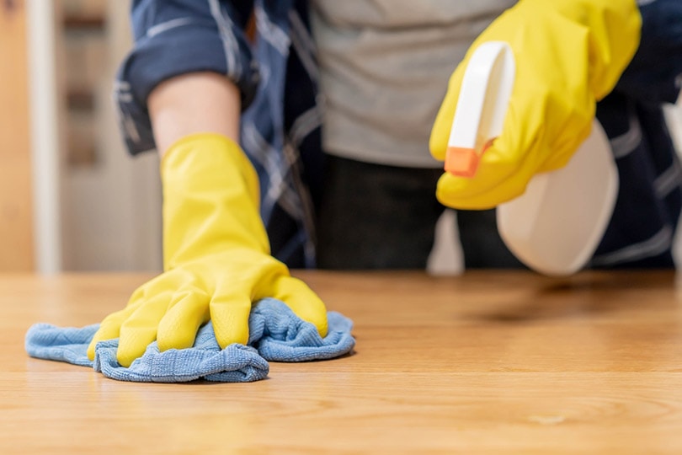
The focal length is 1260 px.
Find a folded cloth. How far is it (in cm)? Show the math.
Pixel: (205, 351)
Opposite edges: (33, 356), (354, 341)
Apparent span = sqrt((354 - 33)^2 + (356 - 341)^2) = 321 px
Actual span: about 27.0 cm
Distance = focal length * actual span / apparent span = 1260 * 27.0 / 321 = 106.0 cm
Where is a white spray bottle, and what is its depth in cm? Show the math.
Pixel: (548, 196)
Opposite edges: (467, 65), (588, 259)
Apparent span = sqrt((588 - 467)^2 + (259 - 65)^2) = 229 px
Actual span: about 23.2 cm
Distance = focal length * actual span / apparent span = 1260 * 23.2 / 229 = 127.7 cm
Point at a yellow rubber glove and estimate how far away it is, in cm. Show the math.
Pixel: (207, 258)
Opposite edges: (182, 347), (237, 147)
Apparent span = sqrt((237 - 182)^2 + (347 - 147)^2) = 207 px
Actual span: about 19.1 cm
Distance = focal length * actual span / apparent span = 1260 * 19.1 / 207 = 116.3 cm
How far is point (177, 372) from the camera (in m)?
0.990
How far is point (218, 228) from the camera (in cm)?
118.3
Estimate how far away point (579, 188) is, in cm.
132.9
